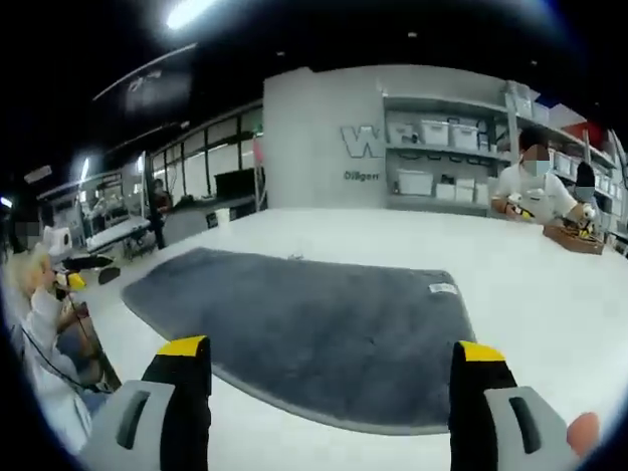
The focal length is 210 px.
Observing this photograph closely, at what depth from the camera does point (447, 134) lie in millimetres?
1629

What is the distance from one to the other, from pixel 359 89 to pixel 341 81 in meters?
0.290

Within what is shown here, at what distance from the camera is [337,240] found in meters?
0.636

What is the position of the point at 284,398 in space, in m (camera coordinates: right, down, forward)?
(-0.030, 0.154, 0.157)

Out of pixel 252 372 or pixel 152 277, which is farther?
pixel 152 277

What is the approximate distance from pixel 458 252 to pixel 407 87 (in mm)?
2724

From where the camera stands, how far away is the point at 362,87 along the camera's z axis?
2334 millimetres

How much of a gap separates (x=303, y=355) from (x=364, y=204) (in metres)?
2.735

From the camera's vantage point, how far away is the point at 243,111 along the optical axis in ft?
11.026

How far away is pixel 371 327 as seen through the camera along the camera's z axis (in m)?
0.249

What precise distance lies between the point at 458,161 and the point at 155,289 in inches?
119.57

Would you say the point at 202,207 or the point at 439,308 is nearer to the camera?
the point at 439,308

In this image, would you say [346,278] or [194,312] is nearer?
[194,312]

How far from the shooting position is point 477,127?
190.0 cm

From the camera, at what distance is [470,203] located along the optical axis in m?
1.856

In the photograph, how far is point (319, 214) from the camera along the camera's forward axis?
1.071m

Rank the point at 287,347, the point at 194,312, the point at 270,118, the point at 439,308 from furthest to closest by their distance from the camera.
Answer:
the point at 270,118 > the point at 194,312 > the point at 439,308 > the point at 287,347

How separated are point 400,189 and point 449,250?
1.922 metres

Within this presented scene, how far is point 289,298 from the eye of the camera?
33.5cm

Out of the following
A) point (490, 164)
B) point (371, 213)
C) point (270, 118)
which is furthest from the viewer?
point (270, 118)

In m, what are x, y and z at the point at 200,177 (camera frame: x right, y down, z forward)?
(-2.604, -1.355, 4.248)

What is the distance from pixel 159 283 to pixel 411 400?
52.9 centimetres

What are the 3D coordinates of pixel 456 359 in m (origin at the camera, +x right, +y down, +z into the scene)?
(0.074, 0.064, 0.078)
